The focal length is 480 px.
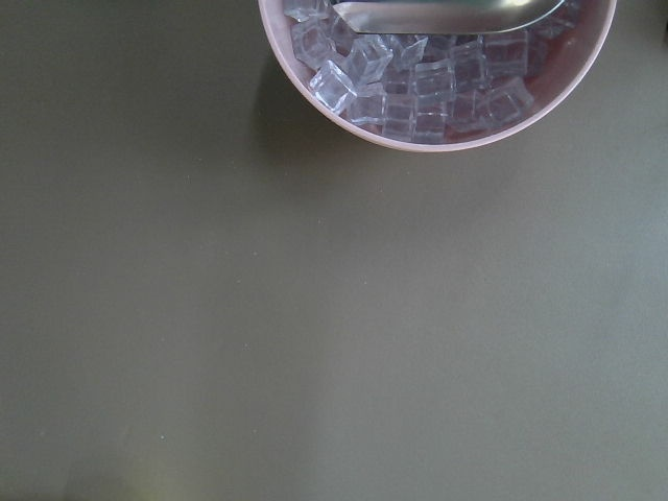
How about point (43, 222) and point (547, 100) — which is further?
point (43, 222)

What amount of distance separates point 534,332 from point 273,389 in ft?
0.658

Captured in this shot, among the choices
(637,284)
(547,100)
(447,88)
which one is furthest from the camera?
(637,284)

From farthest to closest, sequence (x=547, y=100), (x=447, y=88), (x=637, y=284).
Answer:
(x=637, y=284), (x=447, y=88), (x=547, y=100)

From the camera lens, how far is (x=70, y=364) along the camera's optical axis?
37.2 cm

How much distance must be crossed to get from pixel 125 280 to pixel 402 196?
0.221 m

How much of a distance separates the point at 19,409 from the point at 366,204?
0.313 m

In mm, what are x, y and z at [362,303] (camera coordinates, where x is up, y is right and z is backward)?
(-41, 21, -364)

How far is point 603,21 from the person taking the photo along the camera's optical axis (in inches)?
10.48

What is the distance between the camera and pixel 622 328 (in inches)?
14.08

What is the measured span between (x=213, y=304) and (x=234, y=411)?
0.273 ft

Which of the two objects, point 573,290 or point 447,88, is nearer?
point 447,88

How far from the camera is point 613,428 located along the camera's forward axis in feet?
1.172

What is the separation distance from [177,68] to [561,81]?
0.887 feet

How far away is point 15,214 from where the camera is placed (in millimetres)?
374

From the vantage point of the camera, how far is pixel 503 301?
36.1cm

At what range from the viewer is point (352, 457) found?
14.33 inches

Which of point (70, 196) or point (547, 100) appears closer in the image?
point (547, 100)

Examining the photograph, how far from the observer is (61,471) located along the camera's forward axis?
1.221ft

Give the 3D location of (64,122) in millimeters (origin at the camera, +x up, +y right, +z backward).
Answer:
(98, -210, -373)

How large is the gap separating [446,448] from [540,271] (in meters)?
0.150

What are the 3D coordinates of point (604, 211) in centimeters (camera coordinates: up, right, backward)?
(2.8, 20.0, -35.8)

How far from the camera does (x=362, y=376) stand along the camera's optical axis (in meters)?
0.364
